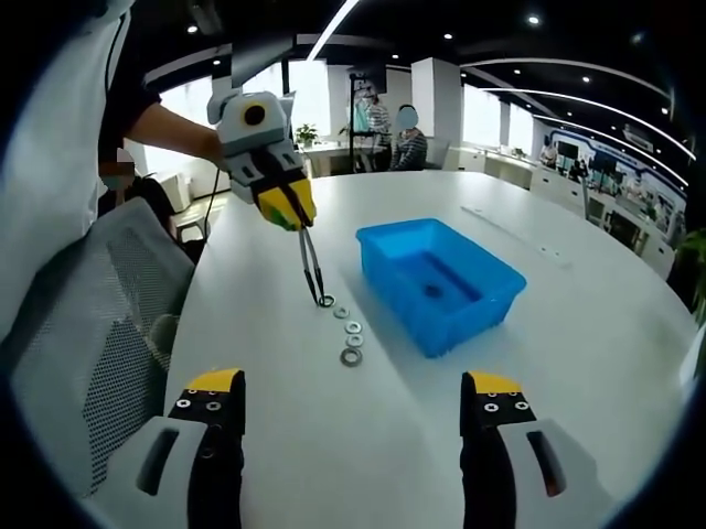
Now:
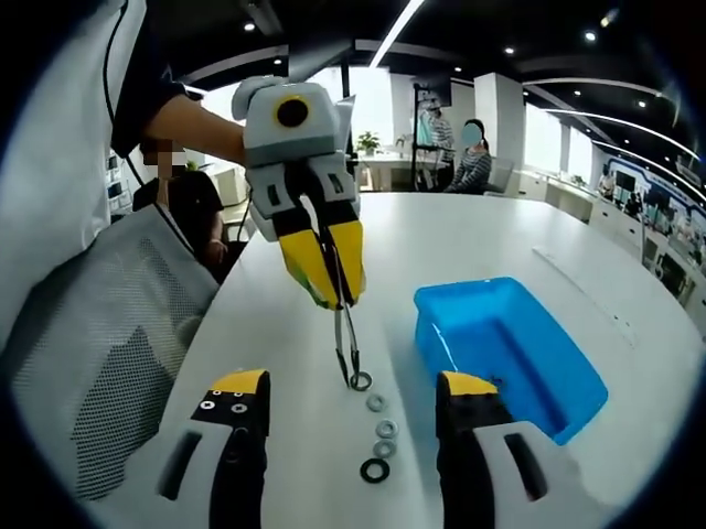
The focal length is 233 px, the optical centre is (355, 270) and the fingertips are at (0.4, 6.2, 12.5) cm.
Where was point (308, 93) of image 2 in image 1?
[264, 99]
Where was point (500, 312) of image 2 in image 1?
[428, 246]
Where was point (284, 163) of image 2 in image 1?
[249, 151]
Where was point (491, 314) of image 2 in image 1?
[421, 248]
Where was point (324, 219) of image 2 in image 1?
[285, 181]
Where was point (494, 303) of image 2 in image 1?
[423, 239]
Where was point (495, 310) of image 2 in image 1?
[425, 244]
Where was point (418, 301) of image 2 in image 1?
[360, 237]
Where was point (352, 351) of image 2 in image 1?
[316, 270]
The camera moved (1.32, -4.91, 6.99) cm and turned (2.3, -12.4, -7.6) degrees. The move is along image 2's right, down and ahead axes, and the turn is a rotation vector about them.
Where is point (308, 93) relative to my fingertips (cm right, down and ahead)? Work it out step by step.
Same point in image 1: (264, 99)
Lens distortion: too large to triangulate
Estimated depth ~ 13.2 cm
Right of the camera ~ -3.4 cm
Down from the camera ~ -13.0 cm
From the fingertips = (right, down, depth) - fingertips = (-3.4, -13.0, 13.2) - (0.4, 6.2, 12.5) = (-3.8, -19.2, 0.7) cm
Would the fingertips close on that exact spot? no
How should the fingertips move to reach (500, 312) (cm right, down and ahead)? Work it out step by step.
Same point in image 1: (428, 246)
Lens distortion: too large to triangulate
Estimated depth ~ 22.0 cm
Right of the camera ~ 16.1 cm
Down from the camera ~ 4.7 cm
From the fingertips = (right, down, depth) - fingertips = (16.1, 4.7, 22.0) - (0.4, 6.2, 12.5) = (15.7, -1.5, 9.5) cm
Would the fingertips close on that exact spot? no
